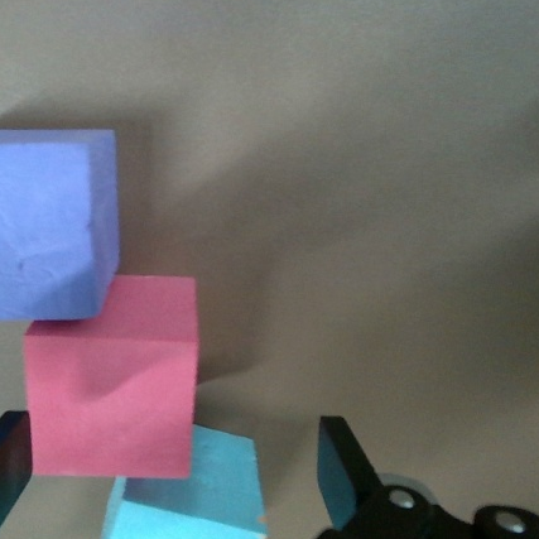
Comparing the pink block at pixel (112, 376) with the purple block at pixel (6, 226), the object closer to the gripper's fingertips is the pink block.
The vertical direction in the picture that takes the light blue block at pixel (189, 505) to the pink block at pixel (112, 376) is up.
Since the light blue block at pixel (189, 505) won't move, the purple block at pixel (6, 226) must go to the right in the image to meet it.
